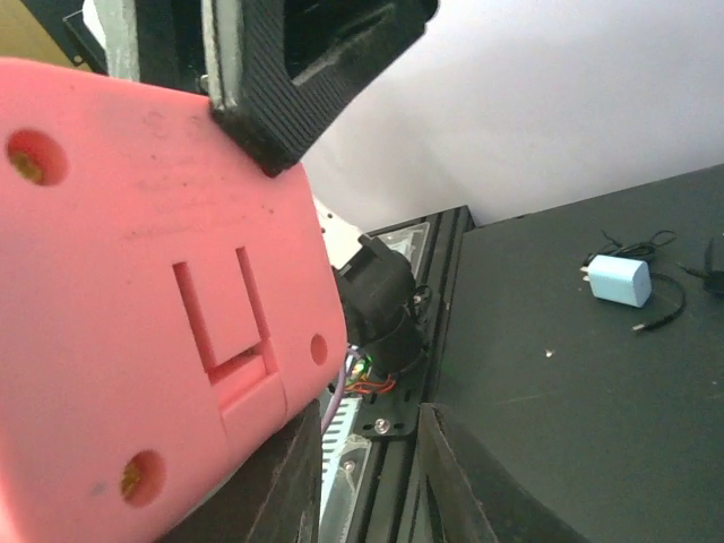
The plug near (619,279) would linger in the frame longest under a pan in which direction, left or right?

right

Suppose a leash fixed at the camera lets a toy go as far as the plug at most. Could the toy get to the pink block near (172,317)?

yes

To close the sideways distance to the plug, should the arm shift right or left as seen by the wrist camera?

right

